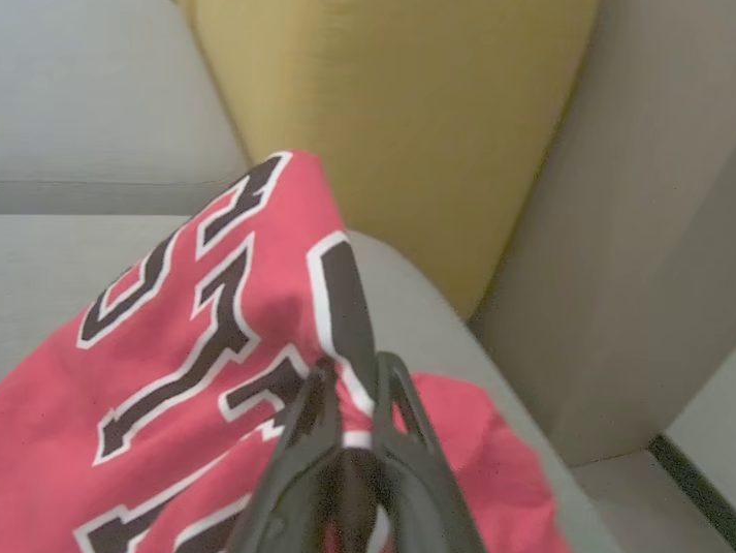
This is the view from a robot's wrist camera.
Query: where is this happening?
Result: On a light grey upholstered seat, like a sofa, indoors.
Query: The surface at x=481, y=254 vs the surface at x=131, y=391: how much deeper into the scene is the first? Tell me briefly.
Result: About 54.6 cm further away.
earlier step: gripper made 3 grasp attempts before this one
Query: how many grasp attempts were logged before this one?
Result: 3 attempts
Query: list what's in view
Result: red printed cloth, gripper jaws, grey seat, yellow and grey cushions, bit of floor
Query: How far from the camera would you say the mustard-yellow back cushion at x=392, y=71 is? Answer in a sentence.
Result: It's 50.2 cm away.
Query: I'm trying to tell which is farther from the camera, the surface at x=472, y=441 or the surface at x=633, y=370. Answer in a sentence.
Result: The surface at x=633, y=370 sits farther back.
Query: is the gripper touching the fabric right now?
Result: yes, it's pinching it
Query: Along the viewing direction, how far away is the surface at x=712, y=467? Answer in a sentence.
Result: I'd estimate 70.9 cm.
